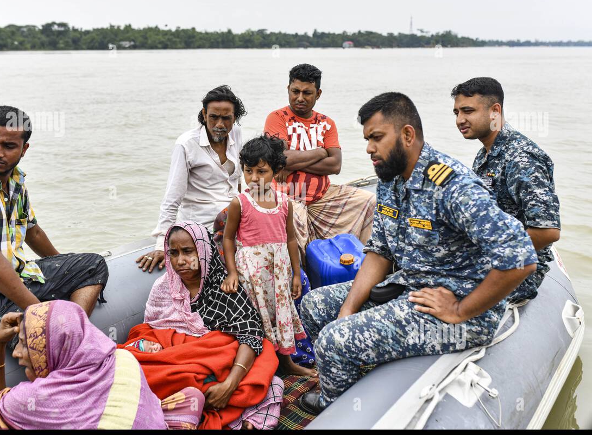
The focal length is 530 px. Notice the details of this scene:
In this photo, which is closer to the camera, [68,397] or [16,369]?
[68,397]

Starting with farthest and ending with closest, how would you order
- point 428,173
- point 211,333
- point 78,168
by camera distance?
point 78,168, point 211,333, point 428,173

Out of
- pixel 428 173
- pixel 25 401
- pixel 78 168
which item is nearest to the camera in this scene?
pixel 25 401

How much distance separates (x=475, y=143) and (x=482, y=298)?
33.5ft

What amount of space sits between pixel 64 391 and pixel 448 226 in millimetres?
1459

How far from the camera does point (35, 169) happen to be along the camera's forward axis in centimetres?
939

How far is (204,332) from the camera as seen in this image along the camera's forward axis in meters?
2.45

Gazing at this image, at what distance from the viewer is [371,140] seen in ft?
6.76

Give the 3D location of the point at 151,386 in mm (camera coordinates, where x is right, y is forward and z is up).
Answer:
(-597, 2144, -697)

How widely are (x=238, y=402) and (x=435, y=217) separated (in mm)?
1141

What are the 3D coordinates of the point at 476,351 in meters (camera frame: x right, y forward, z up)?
(0.72, 2.13, -0.54)

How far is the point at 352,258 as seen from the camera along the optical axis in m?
2.89

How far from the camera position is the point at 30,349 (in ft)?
5.55

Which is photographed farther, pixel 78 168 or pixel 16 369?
pixel 78 168

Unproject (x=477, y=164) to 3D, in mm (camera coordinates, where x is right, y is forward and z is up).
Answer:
(923, 2709, 271)

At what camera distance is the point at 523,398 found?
7.11 feet

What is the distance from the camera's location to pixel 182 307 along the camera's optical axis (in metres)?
2.48

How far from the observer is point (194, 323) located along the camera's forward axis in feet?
8.05

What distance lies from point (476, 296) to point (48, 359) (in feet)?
4.88

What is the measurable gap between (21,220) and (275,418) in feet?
5.01

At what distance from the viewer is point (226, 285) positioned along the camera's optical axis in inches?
99.4

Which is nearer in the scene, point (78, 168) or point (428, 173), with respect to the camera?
point (428, 173)
